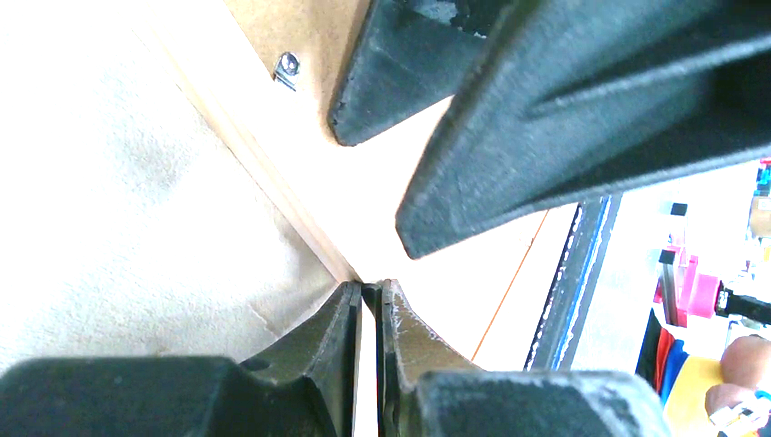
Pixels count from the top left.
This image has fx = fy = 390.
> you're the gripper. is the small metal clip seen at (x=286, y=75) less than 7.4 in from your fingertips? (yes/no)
Yes
